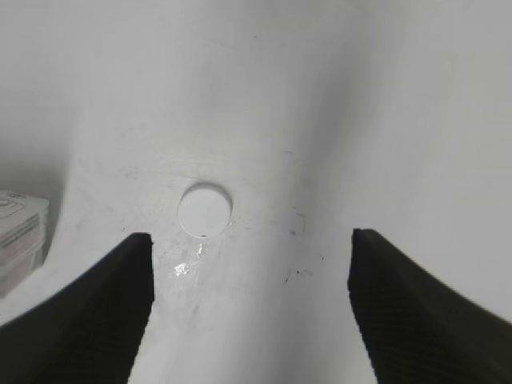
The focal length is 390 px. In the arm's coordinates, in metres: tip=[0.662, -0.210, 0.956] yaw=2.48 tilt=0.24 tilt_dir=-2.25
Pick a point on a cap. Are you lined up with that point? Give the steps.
Cap: pixel (206, 211)
Spot straight below the gripper: (248, 167)
Error right in the image ≈ -0.032 m
Error up in the image ≈ -0.034 m
Image right, in the arm's axes = (cos(yaw), sin(yaw)) = (cos(2.48), sin(2.48)) = (-0.789, 0.614)
Image up, in the arm's axes = (-sin(yaw), cos(yaw)) = (-0.614, -0.789)
Move = error right * image right + error up * image up = -0.032 * (-0.789, 0.614) + (-0.034) * (-0.614, -0.789) = (0.046, 0.007) m
Goal = tip + move = (0.662, -0.210) + (0.046, 0.007) = (0.708, -0.203) m
Length of the move = sqrt(0.046^2 + 0.007^2) = 0.047 m
Lined up (within 0.02 m)? 0.047 >= 0.02, so no
